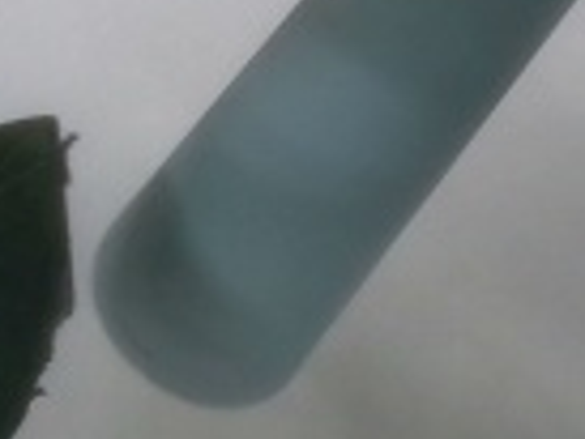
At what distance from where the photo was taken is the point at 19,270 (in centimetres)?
10.2

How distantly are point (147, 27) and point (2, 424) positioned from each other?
0.542 ft

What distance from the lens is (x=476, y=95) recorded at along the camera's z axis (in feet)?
0.300

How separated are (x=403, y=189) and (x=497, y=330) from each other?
6.9 centimetres

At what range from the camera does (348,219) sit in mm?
98

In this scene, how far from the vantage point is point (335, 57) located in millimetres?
92

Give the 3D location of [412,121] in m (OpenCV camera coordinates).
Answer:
(0.012, -0.010, 0.092)

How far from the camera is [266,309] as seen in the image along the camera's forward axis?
0.103m

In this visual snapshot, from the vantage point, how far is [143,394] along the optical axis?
17.0 cm

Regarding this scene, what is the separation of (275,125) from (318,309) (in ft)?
0.073

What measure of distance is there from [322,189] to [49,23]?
18.8 cm

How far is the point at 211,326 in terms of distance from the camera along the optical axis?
4.12 inches

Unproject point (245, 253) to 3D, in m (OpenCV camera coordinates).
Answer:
(-0.005, 0.003, 0.101)

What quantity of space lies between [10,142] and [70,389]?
0.259ft

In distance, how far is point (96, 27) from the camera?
0.255m

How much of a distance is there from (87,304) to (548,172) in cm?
9.4

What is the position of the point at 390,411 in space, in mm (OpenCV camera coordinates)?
(16, 31, 155)

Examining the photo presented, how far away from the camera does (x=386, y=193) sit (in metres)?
0.097
